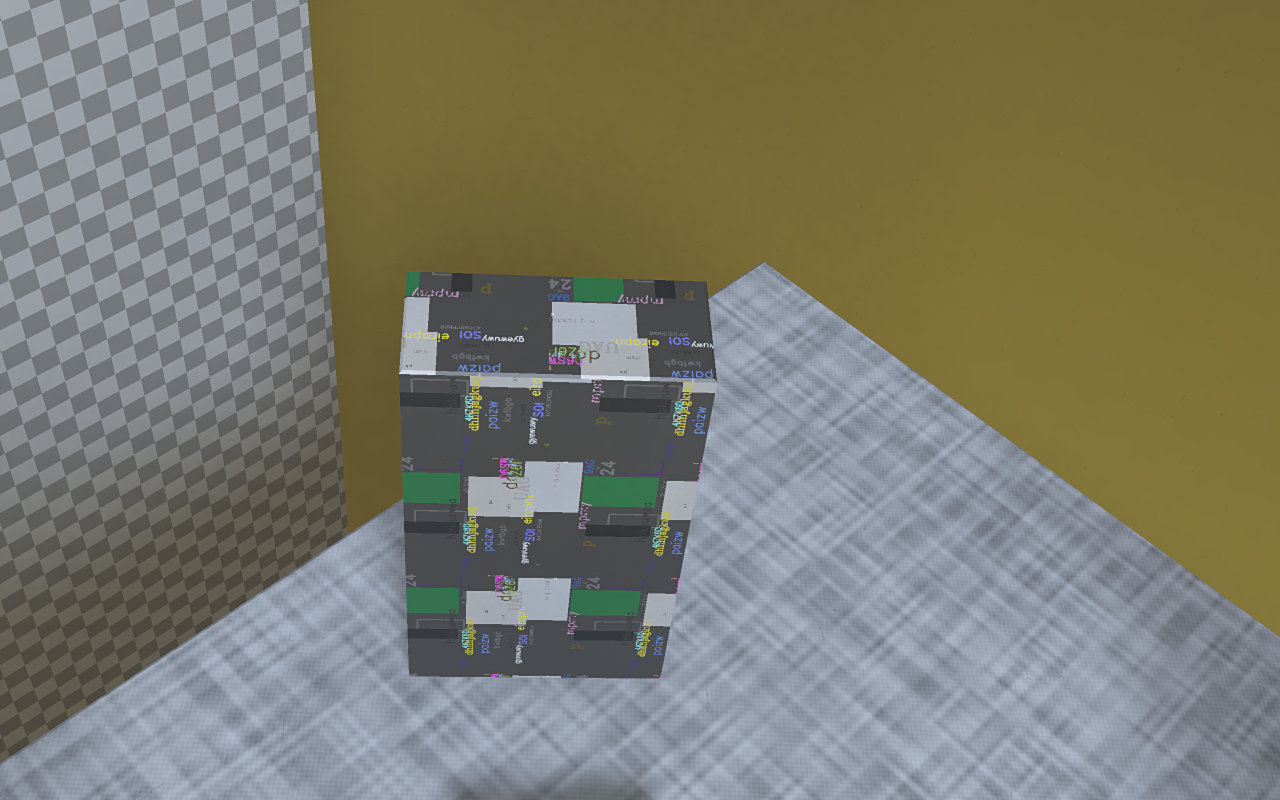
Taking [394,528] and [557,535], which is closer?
[557,535]

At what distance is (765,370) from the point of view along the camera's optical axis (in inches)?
26.11

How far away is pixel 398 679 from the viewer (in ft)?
1.798

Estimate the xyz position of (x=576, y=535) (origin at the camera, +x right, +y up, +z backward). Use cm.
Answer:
(-2.0, -4.2, -49.1)

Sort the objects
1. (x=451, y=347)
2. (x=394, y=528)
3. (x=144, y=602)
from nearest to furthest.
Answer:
(x=451, y=347) → (x=394, y=528) → (x=144, y=602)

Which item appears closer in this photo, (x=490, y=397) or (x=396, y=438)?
(x=490, y=397)

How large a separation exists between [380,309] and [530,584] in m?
1.305

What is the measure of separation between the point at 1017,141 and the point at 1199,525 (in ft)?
2.105

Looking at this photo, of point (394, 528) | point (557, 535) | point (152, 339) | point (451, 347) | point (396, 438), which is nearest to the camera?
point (451, 347)

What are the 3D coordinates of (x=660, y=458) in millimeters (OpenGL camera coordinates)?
(6, -17, -464)

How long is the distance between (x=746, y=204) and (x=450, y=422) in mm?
1542

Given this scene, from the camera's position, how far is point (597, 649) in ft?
1.774

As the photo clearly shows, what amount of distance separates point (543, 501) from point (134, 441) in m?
0.633

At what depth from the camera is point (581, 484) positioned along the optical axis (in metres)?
0.472

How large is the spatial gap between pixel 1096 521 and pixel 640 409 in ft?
0.847

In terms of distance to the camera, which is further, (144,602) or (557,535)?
(144,602)

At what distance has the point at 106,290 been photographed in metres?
0.933

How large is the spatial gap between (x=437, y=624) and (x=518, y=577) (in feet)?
0.125

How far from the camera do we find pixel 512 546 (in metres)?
0.494

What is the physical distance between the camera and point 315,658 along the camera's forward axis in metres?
0.551

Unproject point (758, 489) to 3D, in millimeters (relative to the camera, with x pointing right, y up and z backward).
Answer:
(47, -35, -620)

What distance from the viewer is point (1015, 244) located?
195.4 cm

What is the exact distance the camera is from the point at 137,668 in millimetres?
1191
